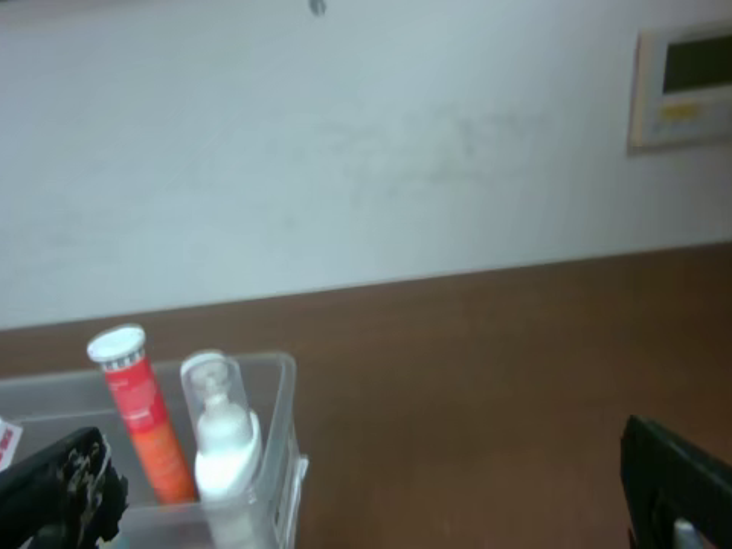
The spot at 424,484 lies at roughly 0.355 metres from the camera.
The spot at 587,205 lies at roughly 0.639 metres from the camera.
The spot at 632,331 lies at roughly 0.499 metres from the camera.
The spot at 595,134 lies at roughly 0.605 metres from the camera.
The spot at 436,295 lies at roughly 0.616 metres from the camera.
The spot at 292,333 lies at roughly 0.569 metres from the camera.
